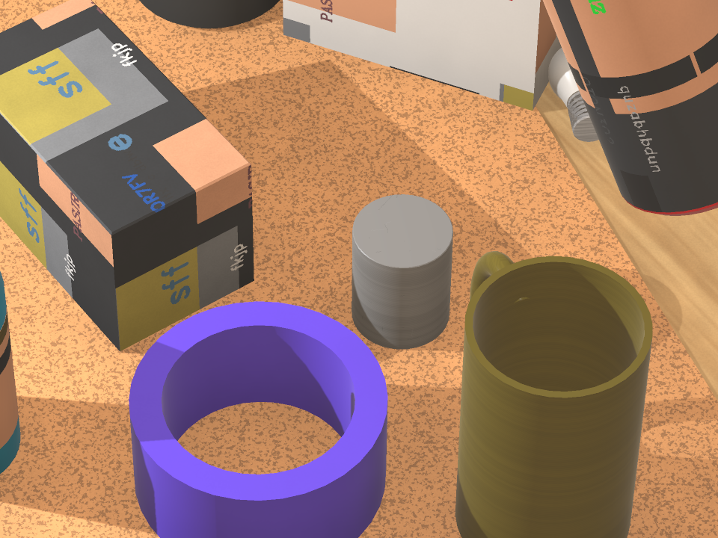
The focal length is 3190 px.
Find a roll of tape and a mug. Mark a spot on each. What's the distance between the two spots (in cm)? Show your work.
Roll of tape: at (252, 371), depth ≈ 129.5 cm
Mug: at (542, 435), depth ≈ 118.1 cm
Gap in the image plane ≈ 11.3 cm
Depth gap = 129.5 - 118.1 = 11.4 cm
Distance = sqrt(gap in the image plane^2 + depth gap^2) = sqrt(11.3^2 + 11.4^2) = 16.1 cm
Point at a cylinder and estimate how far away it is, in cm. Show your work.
Position in the image: (402, 271)
Edge pixels: (401, 349), (403, 194)
Span in pixels = sqrt((403 - 401)^2 + (349 - 194)^2) = 155 px
Real span ≈ 6.5 cm
Depth = focal length * real span / span in pixels = 3190 * 6.5 / 155 = 133.8 cm
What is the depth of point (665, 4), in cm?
114.1
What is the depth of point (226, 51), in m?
1.45
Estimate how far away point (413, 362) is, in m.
1.32
